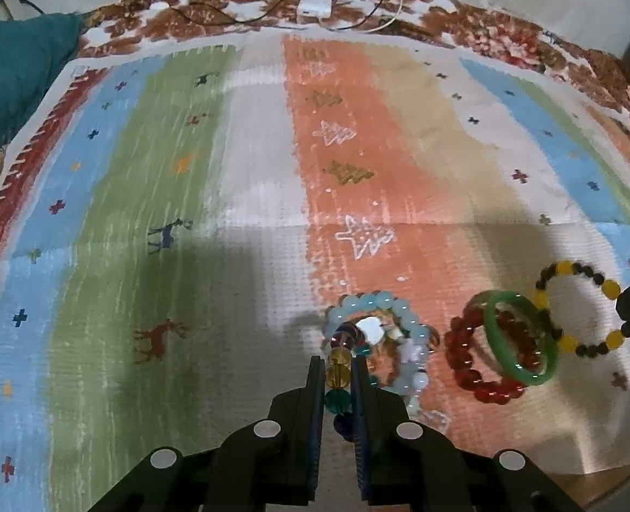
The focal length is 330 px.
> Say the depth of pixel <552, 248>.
around 25.3 centimetres
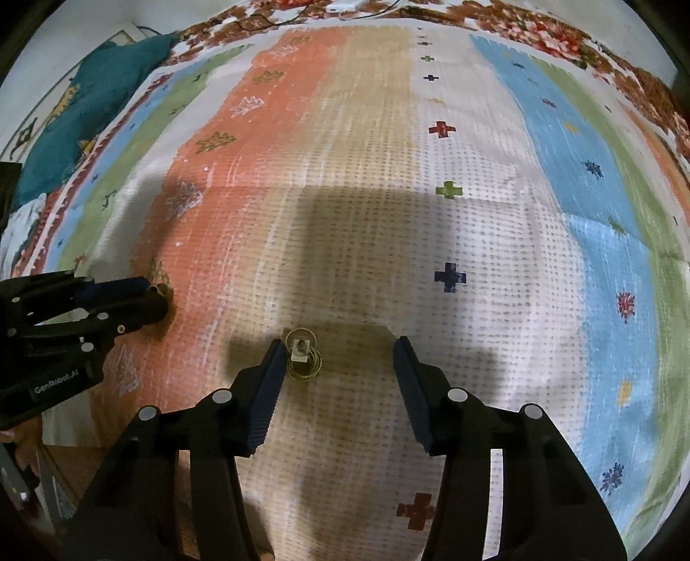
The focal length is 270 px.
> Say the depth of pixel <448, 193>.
around 14.3 centimetres
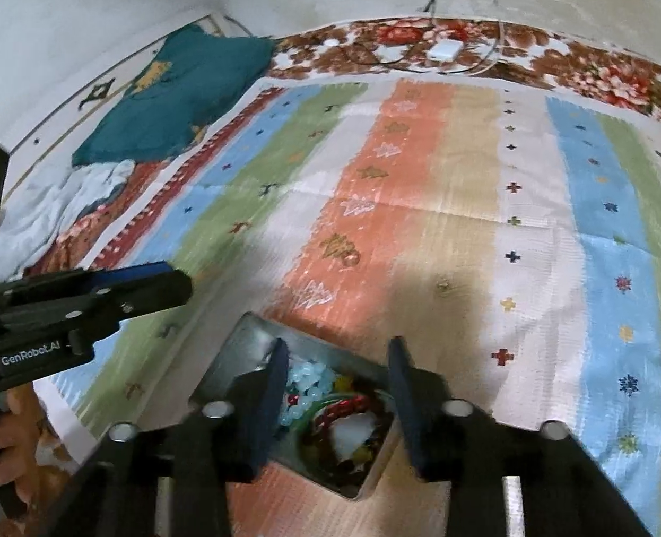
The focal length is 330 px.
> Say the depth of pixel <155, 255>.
around 43.7 centimetres
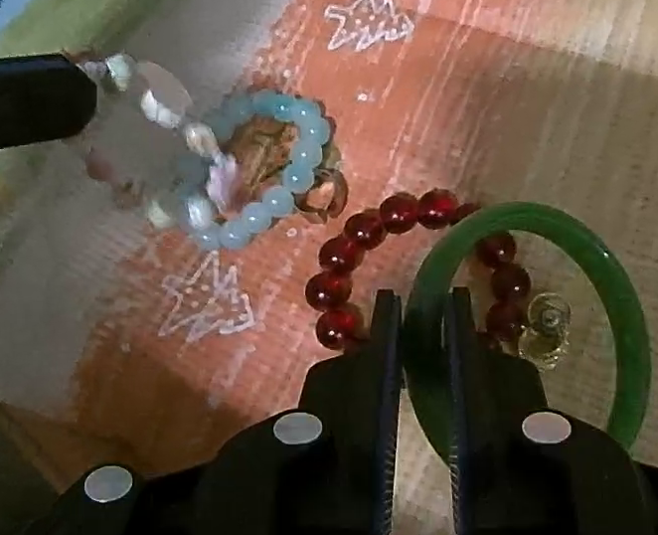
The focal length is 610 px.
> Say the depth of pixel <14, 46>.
around 32.0 centimetres
